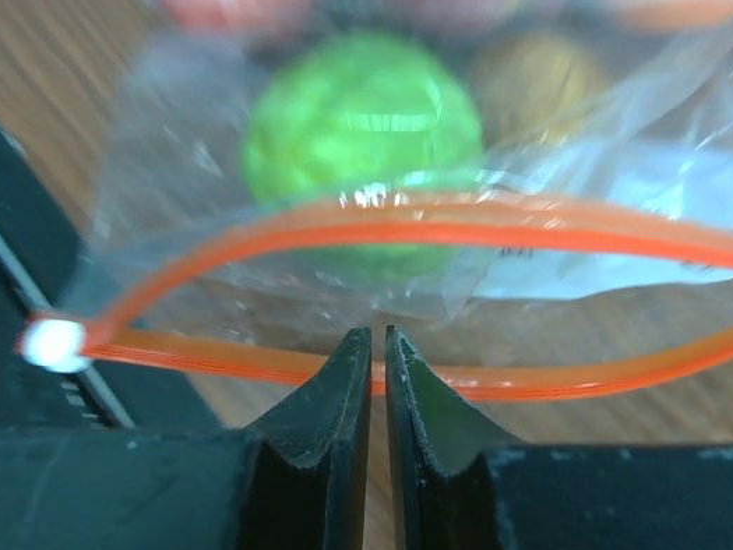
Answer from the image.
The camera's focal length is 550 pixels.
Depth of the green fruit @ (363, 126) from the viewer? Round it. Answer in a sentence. The green fruit @ (363, 126) is at a depth of 6 inches.
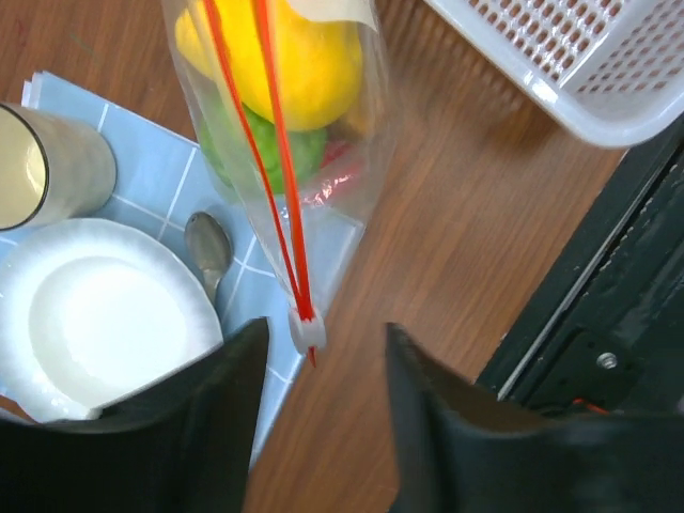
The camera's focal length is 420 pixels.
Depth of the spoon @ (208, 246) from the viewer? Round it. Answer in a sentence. The spoon @ (208, 246) is at a depth of 14 inches.
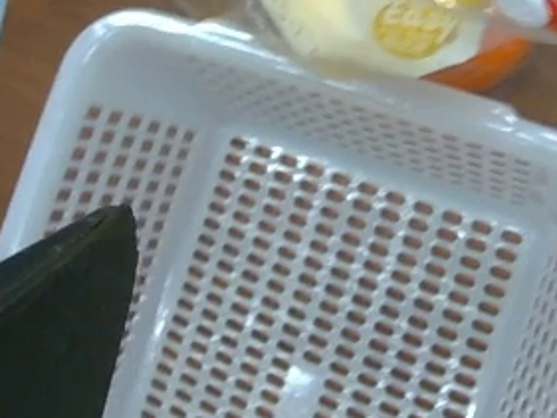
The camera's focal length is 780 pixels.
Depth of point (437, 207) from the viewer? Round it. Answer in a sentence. Point (437, 207) is at a depth of 16 inches.
